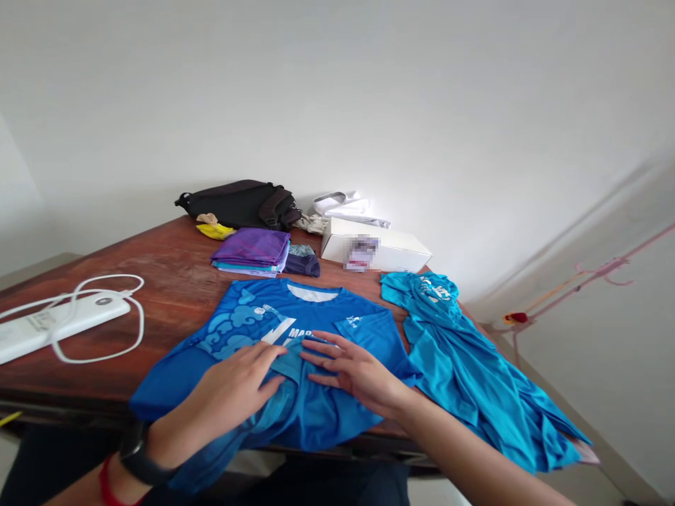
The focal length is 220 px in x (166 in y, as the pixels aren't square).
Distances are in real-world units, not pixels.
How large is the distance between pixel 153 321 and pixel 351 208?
0.850 meters

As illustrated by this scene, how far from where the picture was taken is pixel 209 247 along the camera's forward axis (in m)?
0.615

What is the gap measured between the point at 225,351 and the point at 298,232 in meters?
0.667

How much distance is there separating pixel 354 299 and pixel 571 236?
1285mm

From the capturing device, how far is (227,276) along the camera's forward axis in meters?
0.516

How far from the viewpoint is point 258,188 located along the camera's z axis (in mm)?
933

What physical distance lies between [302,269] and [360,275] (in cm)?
19.5

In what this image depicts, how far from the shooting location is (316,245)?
0.846m

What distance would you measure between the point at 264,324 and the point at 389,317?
0.956 feet

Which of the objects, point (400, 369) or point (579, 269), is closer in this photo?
point (400, 369)

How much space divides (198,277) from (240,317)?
183 millimetres

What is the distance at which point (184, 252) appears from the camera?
1.842ft

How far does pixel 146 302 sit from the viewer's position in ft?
1.262

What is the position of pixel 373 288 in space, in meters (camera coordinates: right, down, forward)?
(0.101, 0.133, 0.639)

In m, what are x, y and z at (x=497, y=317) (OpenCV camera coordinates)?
(1.102, 0.589, 1.647)

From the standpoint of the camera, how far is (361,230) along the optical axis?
0.757 meters

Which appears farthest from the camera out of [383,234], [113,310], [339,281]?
[383,234]

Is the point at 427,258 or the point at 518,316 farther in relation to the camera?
the point at 518,316

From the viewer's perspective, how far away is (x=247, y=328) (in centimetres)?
39.4

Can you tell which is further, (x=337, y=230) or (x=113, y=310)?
(x=337, y=230)

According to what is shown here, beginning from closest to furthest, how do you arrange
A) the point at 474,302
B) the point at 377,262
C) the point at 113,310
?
the point at 113,310, the point at 377,262, the point at 474,302

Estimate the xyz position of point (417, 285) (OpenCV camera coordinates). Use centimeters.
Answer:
(23.7, 12.8, 68.3)

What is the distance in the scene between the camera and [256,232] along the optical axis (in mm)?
663
